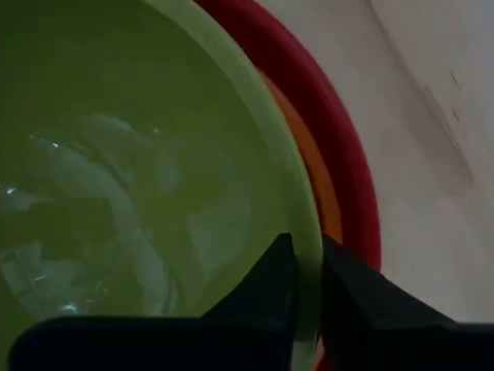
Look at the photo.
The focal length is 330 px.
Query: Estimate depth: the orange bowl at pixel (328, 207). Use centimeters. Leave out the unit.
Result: 13.9
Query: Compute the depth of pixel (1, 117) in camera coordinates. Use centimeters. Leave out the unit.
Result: 14.0
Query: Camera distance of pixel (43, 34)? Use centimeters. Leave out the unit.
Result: 12.8
